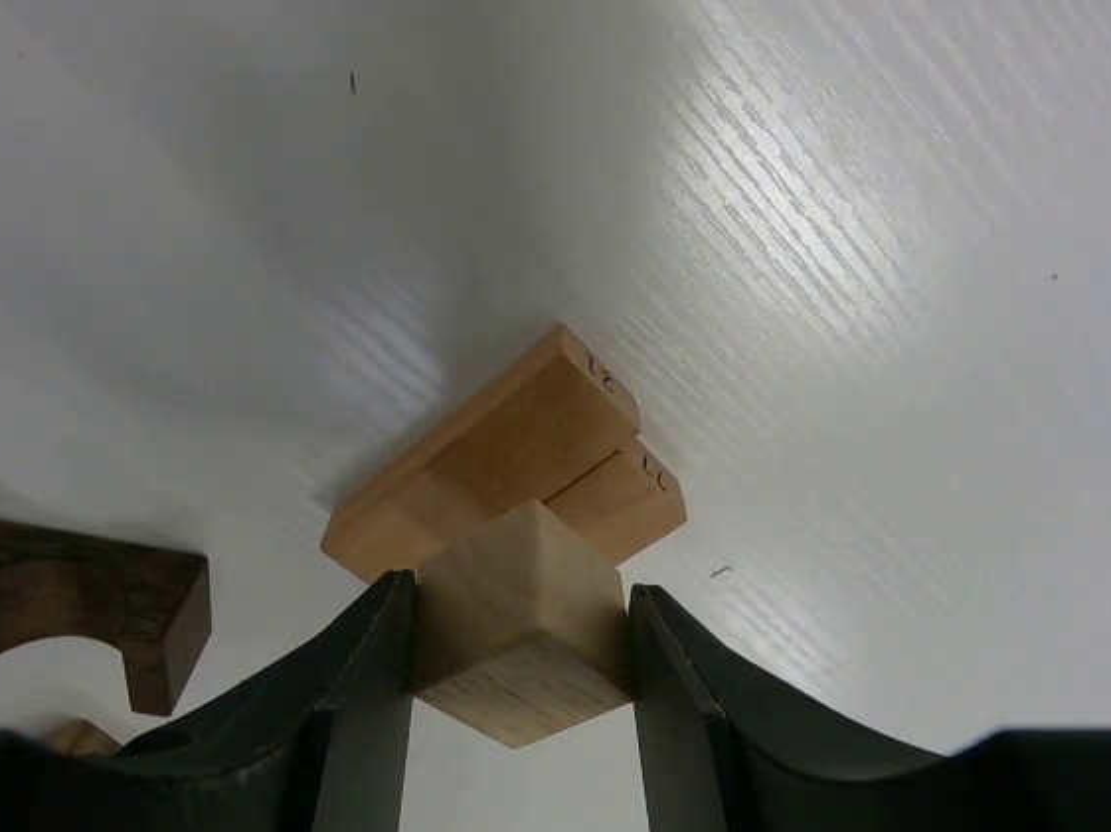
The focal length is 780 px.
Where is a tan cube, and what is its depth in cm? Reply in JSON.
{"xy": [522, 643], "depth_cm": 12.2}
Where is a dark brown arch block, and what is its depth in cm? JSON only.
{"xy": [2, 587], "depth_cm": 18.7}
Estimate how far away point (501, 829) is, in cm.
26.9
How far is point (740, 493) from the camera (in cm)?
18.3
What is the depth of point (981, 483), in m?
0.180
